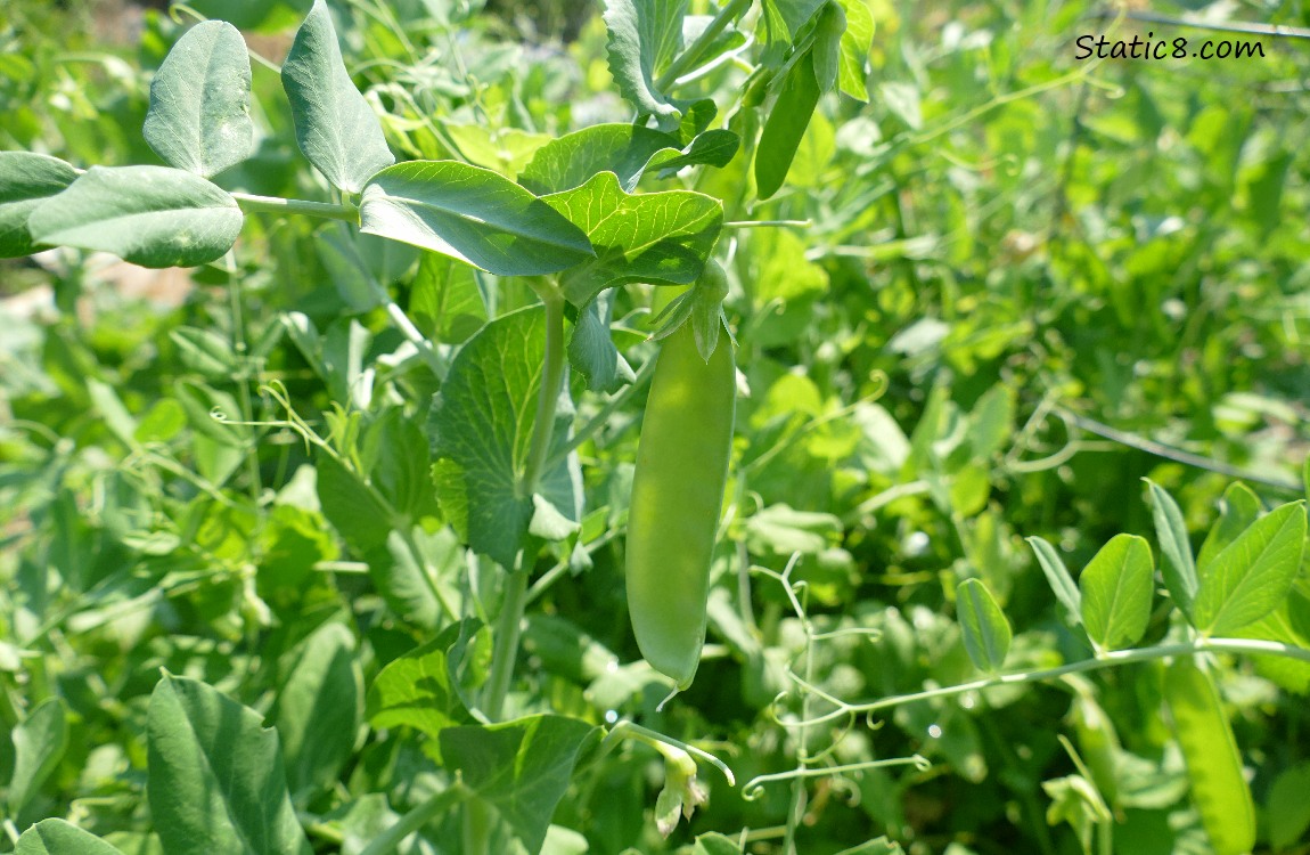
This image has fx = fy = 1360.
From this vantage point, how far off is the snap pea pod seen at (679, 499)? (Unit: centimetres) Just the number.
29.4
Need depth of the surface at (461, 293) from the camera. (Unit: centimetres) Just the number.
39.0
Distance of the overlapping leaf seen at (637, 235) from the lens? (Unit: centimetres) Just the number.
27.7
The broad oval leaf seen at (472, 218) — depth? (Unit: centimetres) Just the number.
26.6
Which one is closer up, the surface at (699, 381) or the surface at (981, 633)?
surface at (699, 381)
